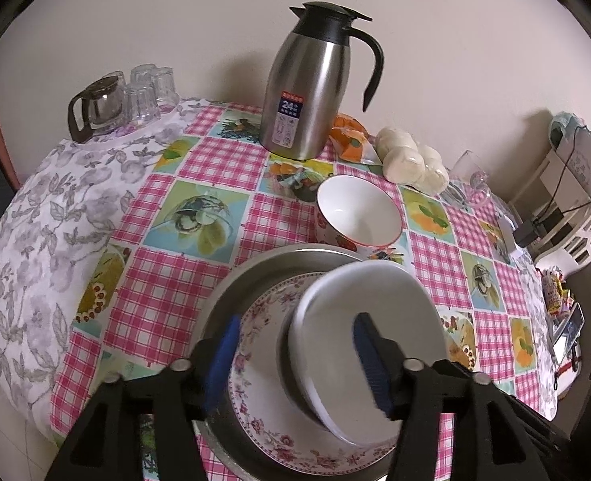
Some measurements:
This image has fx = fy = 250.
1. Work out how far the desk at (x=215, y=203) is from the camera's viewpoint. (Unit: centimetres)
The depth is 31.5 centimetres.
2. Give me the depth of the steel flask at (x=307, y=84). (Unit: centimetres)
It's roughly 30.6 centimetres from the lens.
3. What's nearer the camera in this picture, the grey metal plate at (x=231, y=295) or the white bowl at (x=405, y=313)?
It's the white bowl.
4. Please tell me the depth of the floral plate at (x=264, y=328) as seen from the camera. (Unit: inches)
Close to 7.7 inches.
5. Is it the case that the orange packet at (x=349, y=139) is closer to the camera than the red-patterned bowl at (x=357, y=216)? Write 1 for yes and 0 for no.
0
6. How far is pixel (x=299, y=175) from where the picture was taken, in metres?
0.383 metres from the camera.
